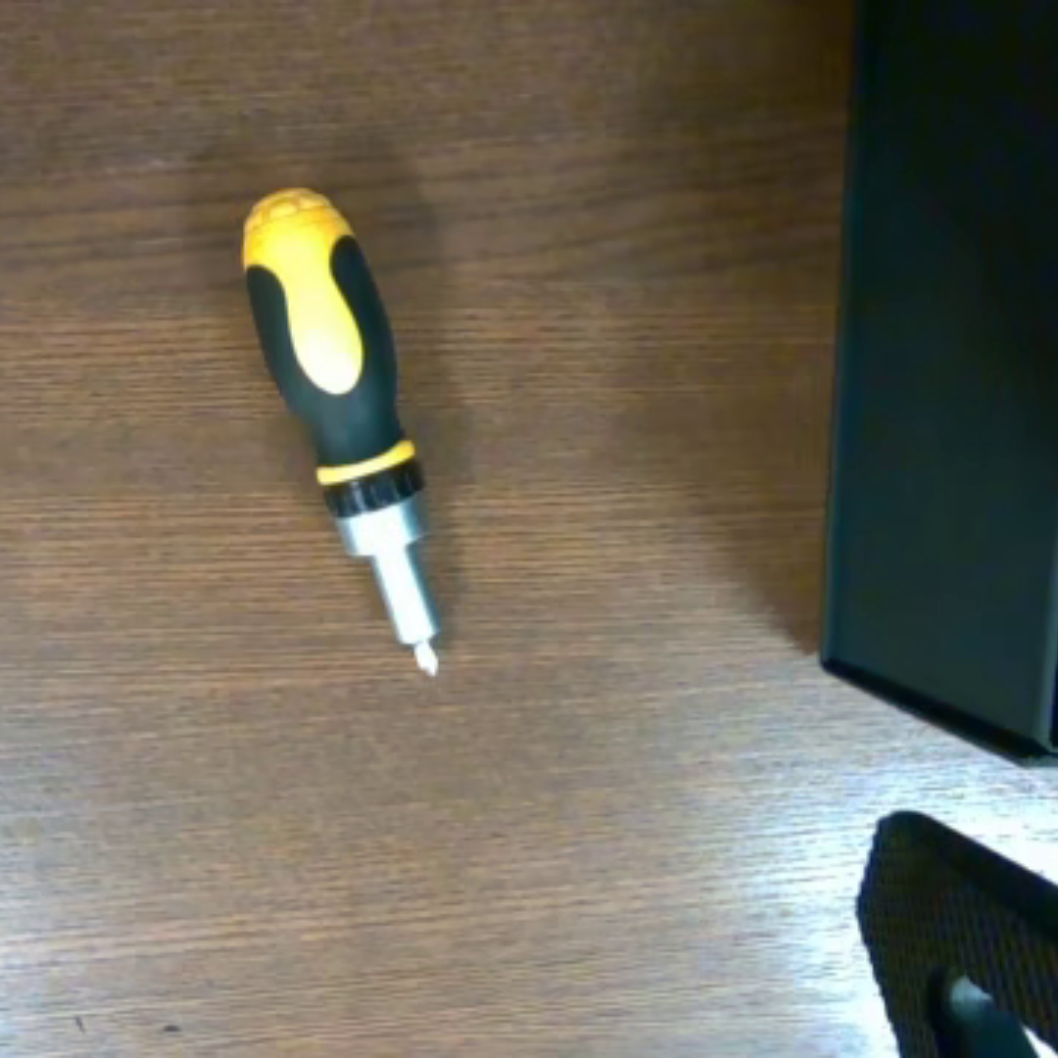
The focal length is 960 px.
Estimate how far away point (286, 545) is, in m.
0.246
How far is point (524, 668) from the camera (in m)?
0.252
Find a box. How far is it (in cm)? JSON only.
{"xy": [1009, 189], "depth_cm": 18.6}
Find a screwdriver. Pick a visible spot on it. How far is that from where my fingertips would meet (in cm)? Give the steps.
Where the fingertips would meet: at (410, 868), depth: about 9.5 cm
Screwdriver: at (321, 321), depth: about 21.2 cm
Ahead = object depth - fingertip depth = 21.2 - 9.5 = 11.7 cm
Right of the fingertips: about -2.1 cm
Down from the fingertips: about -8.0 cm
Distance = sqrt(ahead^2 + right^2 + down^2) = sqrt(11.7^2 + (-2.1)^2 + (-8.0)^2) = 14.3 cm
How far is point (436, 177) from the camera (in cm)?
24.1
